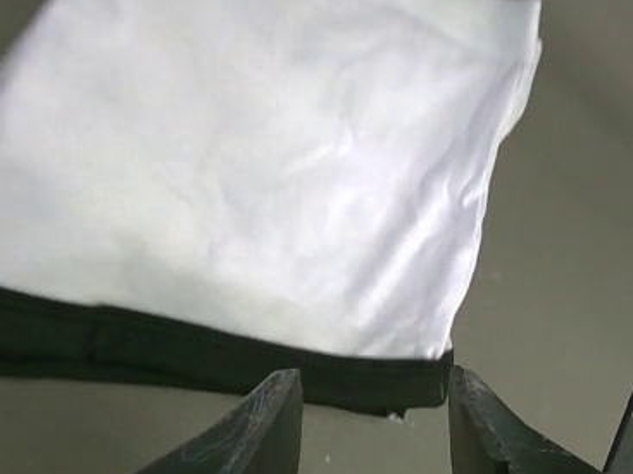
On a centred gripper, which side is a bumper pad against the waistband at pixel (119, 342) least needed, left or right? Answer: right
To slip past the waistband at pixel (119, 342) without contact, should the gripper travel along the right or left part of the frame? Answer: right
